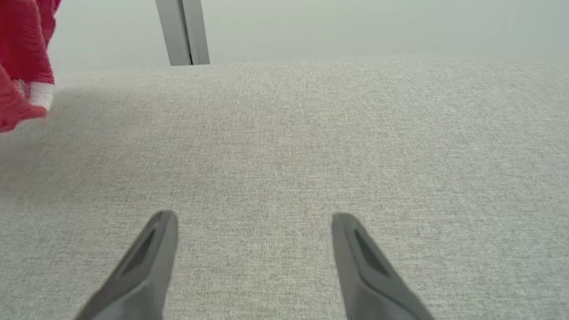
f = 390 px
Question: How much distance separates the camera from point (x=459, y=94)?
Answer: Roughly 329 mm.

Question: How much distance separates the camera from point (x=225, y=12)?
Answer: Roughly 666 mm.

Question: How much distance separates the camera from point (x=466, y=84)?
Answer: Roughly 345 mm.

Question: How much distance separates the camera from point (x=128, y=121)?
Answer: Roughly 300 mm.

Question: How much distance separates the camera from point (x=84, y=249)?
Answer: Roughly 196 mm.

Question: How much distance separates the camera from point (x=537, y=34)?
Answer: Roughly 705 mm.

